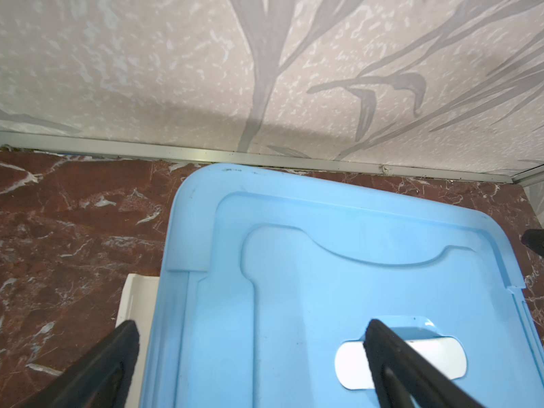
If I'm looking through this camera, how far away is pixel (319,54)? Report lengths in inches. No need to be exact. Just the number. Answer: 11
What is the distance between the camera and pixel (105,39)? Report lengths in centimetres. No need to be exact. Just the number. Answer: 21
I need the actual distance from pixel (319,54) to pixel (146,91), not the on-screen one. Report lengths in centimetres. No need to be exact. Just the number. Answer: 21
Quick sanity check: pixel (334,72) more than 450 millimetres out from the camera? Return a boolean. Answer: false
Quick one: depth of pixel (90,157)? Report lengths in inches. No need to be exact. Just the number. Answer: 12
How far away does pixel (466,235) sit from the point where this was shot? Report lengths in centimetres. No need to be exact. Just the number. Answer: 24
